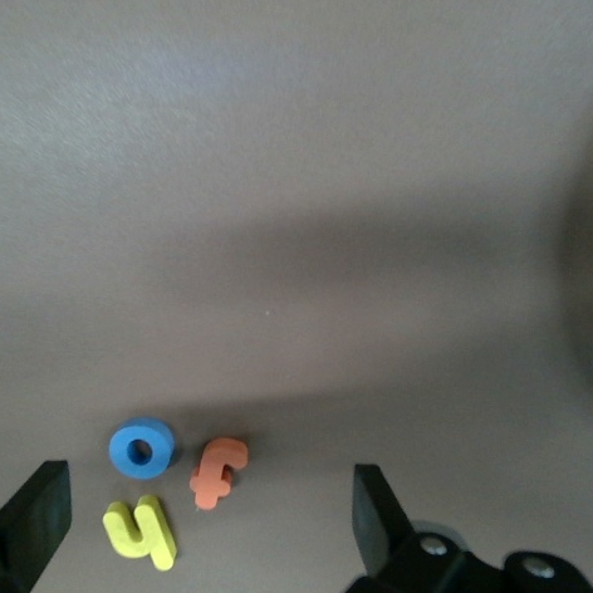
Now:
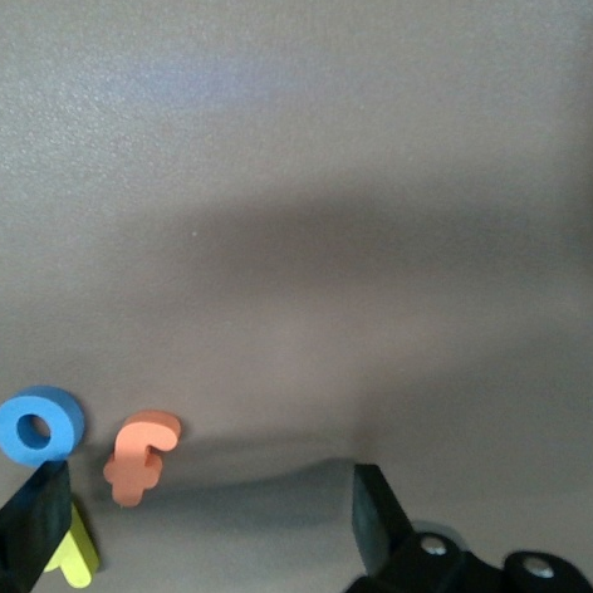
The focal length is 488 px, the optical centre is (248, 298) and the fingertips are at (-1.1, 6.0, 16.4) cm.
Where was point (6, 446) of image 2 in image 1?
[119, 464]
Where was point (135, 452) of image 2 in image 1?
[214, 469]
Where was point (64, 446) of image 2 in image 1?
[162, 462]
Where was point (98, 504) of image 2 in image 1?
[180, 505]
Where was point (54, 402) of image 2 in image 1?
[153, 429]
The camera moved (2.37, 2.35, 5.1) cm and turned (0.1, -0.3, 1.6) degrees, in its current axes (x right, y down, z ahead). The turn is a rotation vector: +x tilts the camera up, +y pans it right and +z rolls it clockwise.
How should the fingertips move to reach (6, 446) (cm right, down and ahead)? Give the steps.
Match in image 1: (119, 464)
Lens distortion: small
Without the rotation = (119, 464) rotated by (-0.1, 0.3, -1.6) degrees = (126, 468)
Disparity in x = 126 - 6 = 120 px
Pixels from centre = 126 - 248 = -122 px
Depth = (focal length × move right - pixels from centre × move ahead) / disparity = (488 × 2.37 - (-122) × 5.1) / 120 = (1156.56 - (-622.2)) / 120 = 1778.76 / 120 = 14.8 cm
Right of the camera = (x - centre x) × depth / focal length = (6 - 248) × 14.8 / 488 = -7.3 cm
Down from the camera = (y - centre y) × depth / focal length = (446 - 298) × 14.8 / 488 = 4.5 cm
From the fingertips = (right, down, depth) - fingertips = (-7.3, 4.5, 14.8) - (-1.1, 6.0, 16.4) = (-6.2, -1.5, -1.6) cm
If I closed now, would that point be between the fingertips? no
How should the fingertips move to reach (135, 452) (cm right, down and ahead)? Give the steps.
Match in image 1: (214, 469)
Lens distortion: small
Without the rotation = (214, 469) rotated by (-0.1, 0.3, -1.6) degrees = (221, 471)
Disparity in x = 221 - 135 = 86 px
Pixels from centre = 221 - 248 = -27 px
Depth = (focal length × move right - pixels from centre × move ahead) / disparity = (488 × 2.37 - (-27) × 5.1) / 86 = (1156.56 - (-137.7)) / 86 = 1294.26 / 86 = 15.0 cm
Right of the camera = (x - centre x) × depth / focal length = (135 - 248) × 15.0 / 488 = -3.5 cm
Down from the camera = (y - centre y) × depth / focal length = (452 - 298) × 15.0 / 488 = 4.7 cm
From the fingertips = (right, down, depth) - fingertips = (-3.5, 4.7, 15.0) - (-1.1, 6.0, 16.4) = (-2.4, -1.3, -1.4) cm
If I closed now, would that point be between the fingertips? maybe
